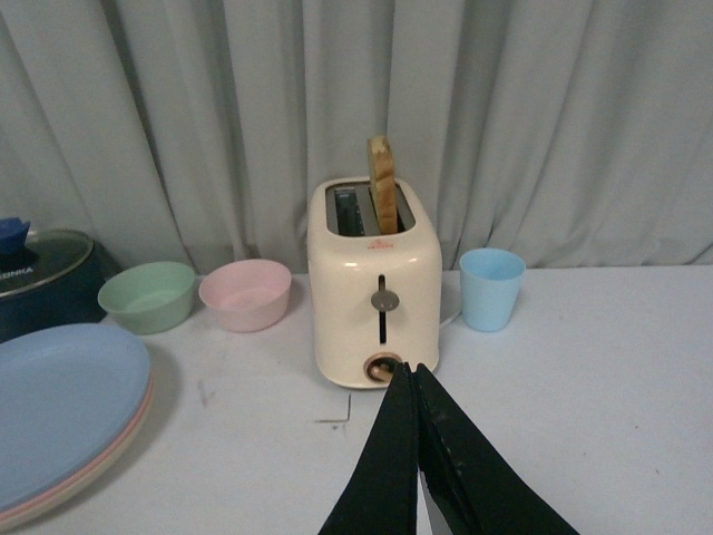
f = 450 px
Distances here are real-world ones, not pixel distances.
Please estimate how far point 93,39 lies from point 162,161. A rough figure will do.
~0.14 m
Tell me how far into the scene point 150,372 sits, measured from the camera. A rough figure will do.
~0.45 m
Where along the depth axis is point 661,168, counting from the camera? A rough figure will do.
~0.55 m
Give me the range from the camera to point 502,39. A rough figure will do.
~0.46 m
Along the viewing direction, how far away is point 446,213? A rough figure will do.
~0.60 m
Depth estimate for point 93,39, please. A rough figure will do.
~0.46 m
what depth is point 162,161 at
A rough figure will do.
~0.56 m
